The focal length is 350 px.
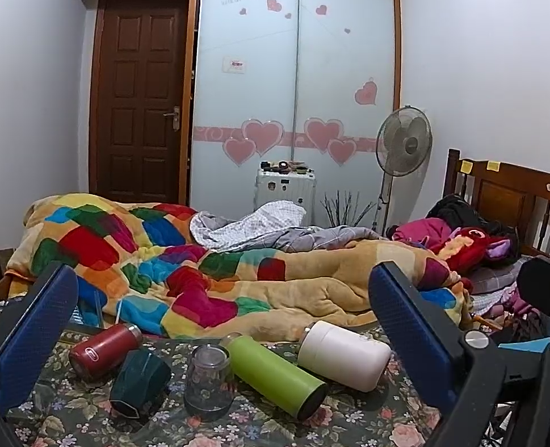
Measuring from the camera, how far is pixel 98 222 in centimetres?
96.1

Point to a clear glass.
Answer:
[207, 379]

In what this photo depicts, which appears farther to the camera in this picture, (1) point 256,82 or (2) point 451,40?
(1) point 256,82

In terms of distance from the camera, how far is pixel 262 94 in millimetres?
2207

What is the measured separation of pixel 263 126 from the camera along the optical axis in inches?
89.51

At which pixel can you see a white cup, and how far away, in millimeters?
[345, 355], 481 millimeters

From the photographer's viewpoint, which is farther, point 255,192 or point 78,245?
point 255,192

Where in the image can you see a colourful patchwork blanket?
(200, 271)

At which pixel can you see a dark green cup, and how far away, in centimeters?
[141,379], 40.2 centimeters

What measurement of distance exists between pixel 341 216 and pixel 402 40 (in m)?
1.376

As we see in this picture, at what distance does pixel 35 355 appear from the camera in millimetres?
79

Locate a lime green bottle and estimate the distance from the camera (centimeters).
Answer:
[277,374], 45.5 centimeters

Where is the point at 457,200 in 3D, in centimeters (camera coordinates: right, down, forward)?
(87.7, -7.7, 151.3)

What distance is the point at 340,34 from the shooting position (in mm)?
2153

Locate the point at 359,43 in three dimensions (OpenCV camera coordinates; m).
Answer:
(0.640, -1.236, 2.192)

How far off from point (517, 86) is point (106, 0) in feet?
10.015

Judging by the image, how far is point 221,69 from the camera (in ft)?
6.948

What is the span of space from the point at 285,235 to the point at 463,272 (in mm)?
659

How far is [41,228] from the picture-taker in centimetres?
87.6

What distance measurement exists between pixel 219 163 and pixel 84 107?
4.493 ft

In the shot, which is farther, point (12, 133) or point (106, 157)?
point (106, 157)

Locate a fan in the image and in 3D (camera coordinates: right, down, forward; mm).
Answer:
(404, 141), at (768, -449, 1900)

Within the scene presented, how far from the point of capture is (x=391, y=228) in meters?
1.756
